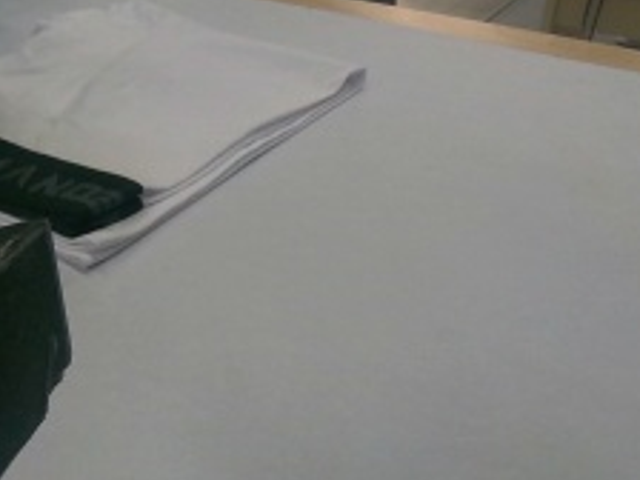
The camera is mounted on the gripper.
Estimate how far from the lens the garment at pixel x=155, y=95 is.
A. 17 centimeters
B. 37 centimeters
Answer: B
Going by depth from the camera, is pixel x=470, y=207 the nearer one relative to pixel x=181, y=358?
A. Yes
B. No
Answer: B
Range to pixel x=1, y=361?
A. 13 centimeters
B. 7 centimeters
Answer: B
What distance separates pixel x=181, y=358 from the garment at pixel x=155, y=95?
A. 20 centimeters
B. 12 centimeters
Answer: A
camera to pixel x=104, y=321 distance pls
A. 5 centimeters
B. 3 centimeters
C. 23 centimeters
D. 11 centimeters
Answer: C
